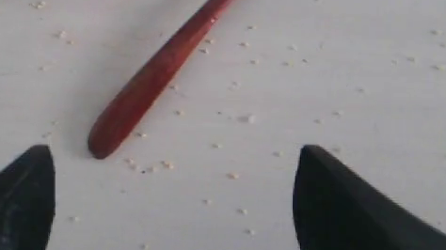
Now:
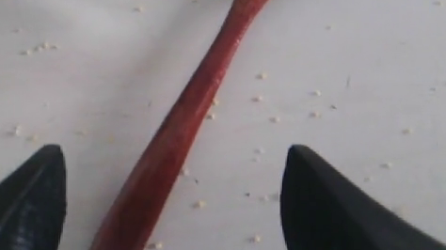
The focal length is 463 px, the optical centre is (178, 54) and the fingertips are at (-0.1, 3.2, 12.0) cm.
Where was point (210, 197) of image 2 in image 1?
[189, 109]
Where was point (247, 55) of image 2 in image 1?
[243, 9]
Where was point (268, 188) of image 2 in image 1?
[237, 112]
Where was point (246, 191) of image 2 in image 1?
[219, 110]
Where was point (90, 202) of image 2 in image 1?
[100, 95]
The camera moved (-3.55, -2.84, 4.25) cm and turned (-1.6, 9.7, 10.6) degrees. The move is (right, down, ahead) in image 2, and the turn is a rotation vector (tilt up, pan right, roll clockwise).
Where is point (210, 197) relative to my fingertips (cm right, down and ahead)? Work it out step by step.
In image 1: (189, 109)
Lens distortion: small
With the camera's turn undone = (189, 109) rotated by (1.6, -9.7, -10.6) degrees = (120, 101)
Disparity in y = 101 - 197 = -96 px
Pixels from centre = 101 - 54 = 47 px
Depth = (focal length · move down - pixels from centre · move ahead) / disparity = (463 · (-2.84) - 47 · 4.25) / (-96) = (-1314.92 - 199.75) / (-96) = -1514.67 / (-96) = 15.8 cm
Right of the camera = (x - centre x) · depth / focal length = (210 - 178) · 15.8 / 463 = 1.1 cm
Down from the camera = (y - centre y) · depth / focal length = (197 - 54) · 15.8 / 463 = 4.9 cm
From the fingertips = (right, down, depth) - fingertips = (1.1, 4.9, 15.8) - (-0.1, 3.2, 12.0) = (1.2, 1.7, 3.8) cm
Between the fingers? no
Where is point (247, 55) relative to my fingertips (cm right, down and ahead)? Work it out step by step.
In image 1: (243, 9)
Lens distortion: small
With the camera's turn undone = (243, 9) rotated by (1.6, -9.7, -10.6) degrees = (154, -8)
Disparity in x = 154 - 247 = -93 px
Pixels from centre = 154 - 178 = -24 px
Depth = (focal length · move right - pixels from centre · move ahead) / disparity = (463 · (-3.55) - (-24) · 4.25) / (-93) = (-1643.65 - (-102)) / (-93) = -1541.65 / (-93) = 16.6 cm
Right of the camera = (x - centre x) · depth / focal length = (247 - 178) · 16.6 / 463 = 2.5 cm
Down from the camera = (y - centre y) · depth / focal length = (55 - 54) · 16.6 / 463 = 0.0 cm
From the fingertips = (right, down, depth) - fingertips = (2.5, 0.0, 16.6) - (-0.1, 3.2, 12.0) = (2.6, -3.2, 4.6) cm
Between the fingers? no
